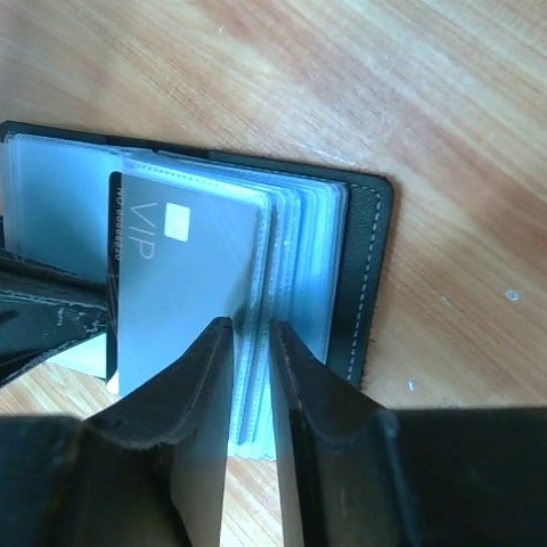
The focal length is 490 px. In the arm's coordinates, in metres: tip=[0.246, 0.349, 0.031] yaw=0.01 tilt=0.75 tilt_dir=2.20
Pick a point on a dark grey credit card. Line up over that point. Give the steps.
Dark grey credit card: at (184, 233)
Spot straight below the gripper: (239, 327)
Error right in the picture ≈ -0.019 m
Error up in the picture ≈ 0.028 m
Picture right, in the arm's axes = (cos(yaw), sin(yaw)) = (cos(0.01), sin(0.01)) = (1.000, 0.010)
Picture up, in the arm's axes = (-sin(yaw), cos(yaw)) = (-0.010, 1.000)
Move = error right * picture right + error up * picture up = -0.019 * (1.000, 0.010) + 0.028 * (-0.010, 1.000) = (-0.019, 0.028) m
Goal = tip + move = (0.246, 0.349) + (-0.019, 0.028) = (0.227, 0.377) m
Distance to move = sqrt((-0.019)^2 + 0.028^2) = 0.034 m
Lined up already (within 0.02 m)? 0.034 >= 0.02, so no
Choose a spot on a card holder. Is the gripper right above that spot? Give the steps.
Card holder: at (368, 187)
Spot straight below the gripper: (239, 327)
Error right in the picture ≈ 0.034 m
Error up in the picture ≈ 0.044 m
Picture right, in the arm's axes = (cos(yaw), sin(yaw)) = (cos(0.01), sin(0.01)) = (1.000, 0.010)
Picture up, in the arm's axes = (-sin(yaw), cos(yaw)) = (-0.010, 1.000)
Move = error right * picture right + error up * picture up = 0.034 * (1.000, 0.010) + 0.044 * (-0.010, 1.000) = (0.034, 0.044) m
Goal = tip + move = (0.246, 0.349) + (0.034, 0.044) = (0.280, 0.393) m
Distance to move = sqrt(0.034^2 + 0.044^2) = 0.056 m
Lined up (within 0.02 m)? 0.056 >= 0.02, so no
